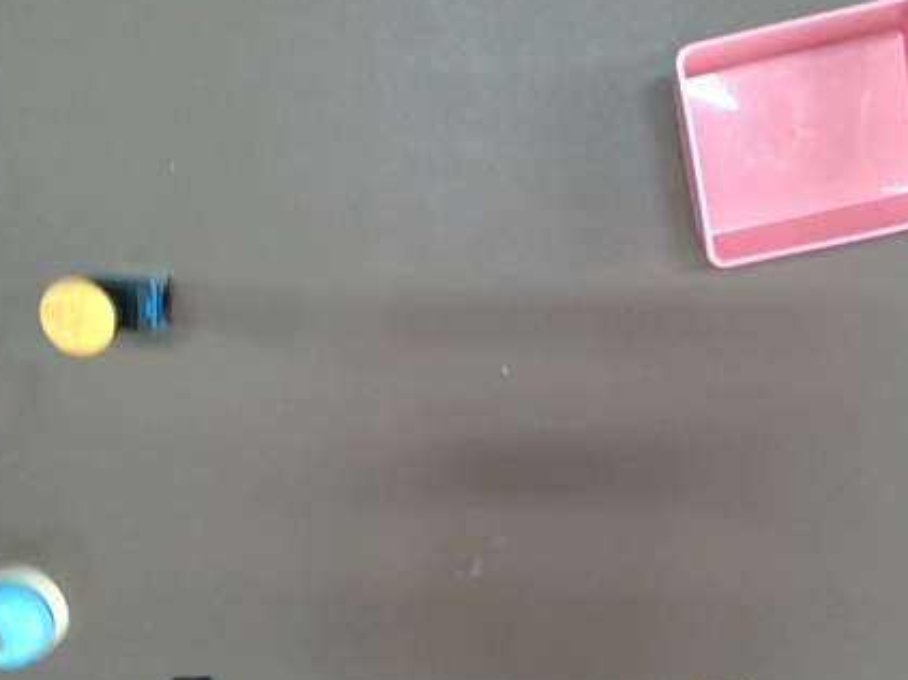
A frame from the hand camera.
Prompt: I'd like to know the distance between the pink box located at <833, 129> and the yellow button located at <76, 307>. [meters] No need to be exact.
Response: Around 0.43 meters.

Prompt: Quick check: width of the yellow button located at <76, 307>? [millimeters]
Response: I'd say 42 millimeters.

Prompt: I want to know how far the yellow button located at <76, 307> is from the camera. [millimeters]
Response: About 433 millimeters.

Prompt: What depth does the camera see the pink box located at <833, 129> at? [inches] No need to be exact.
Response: Maybe 18 inches.

